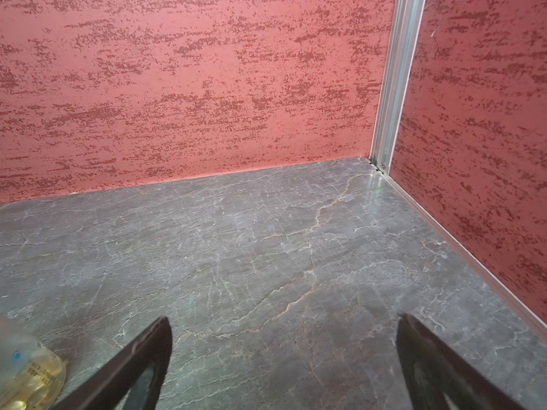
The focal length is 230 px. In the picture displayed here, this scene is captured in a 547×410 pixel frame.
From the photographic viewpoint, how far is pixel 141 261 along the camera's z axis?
0.30 metres

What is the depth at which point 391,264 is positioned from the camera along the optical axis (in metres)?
0.26

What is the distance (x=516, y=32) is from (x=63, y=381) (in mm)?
527

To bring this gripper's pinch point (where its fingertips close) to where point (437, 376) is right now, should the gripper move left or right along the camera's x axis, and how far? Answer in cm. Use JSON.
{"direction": "right", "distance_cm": 4.9}

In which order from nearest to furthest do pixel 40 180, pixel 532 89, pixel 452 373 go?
pixel 452 373, pixel 532 89, pixel 40 180

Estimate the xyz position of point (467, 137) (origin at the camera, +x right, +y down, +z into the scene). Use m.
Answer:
(0.264, -0.086, 0.302)

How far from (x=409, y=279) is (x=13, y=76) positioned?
607mm

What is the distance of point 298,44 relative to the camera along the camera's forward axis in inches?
14.85

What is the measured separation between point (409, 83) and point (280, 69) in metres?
0.23

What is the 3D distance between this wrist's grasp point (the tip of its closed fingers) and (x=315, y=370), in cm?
12.6

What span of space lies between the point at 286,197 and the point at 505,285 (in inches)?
11.94

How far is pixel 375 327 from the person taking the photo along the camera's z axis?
21.0cm

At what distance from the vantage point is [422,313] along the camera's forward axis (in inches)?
8.50

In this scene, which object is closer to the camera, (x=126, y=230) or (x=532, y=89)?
(x=532, y=89)

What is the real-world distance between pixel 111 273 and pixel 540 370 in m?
0.42

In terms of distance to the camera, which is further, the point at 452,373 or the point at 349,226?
the point at 349,226

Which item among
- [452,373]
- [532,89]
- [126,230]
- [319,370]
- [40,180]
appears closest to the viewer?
[452,373]

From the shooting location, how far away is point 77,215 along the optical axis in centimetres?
38.7

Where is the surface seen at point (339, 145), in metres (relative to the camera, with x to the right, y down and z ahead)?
(0.142, -0.120, 0.486)

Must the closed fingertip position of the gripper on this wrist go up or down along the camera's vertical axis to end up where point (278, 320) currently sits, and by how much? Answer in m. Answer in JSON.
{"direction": "down", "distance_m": 0.056}

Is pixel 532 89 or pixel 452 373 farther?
pixel 532 89

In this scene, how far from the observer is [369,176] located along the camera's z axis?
406 millimetres

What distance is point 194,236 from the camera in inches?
12.83

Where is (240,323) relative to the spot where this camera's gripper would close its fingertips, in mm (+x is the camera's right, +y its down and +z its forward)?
(-33, 58, 130)

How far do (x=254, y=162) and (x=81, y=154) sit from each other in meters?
0.32

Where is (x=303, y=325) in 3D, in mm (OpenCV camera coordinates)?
(29, 105, 218)

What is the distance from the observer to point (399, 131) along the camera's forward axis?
44.1cm
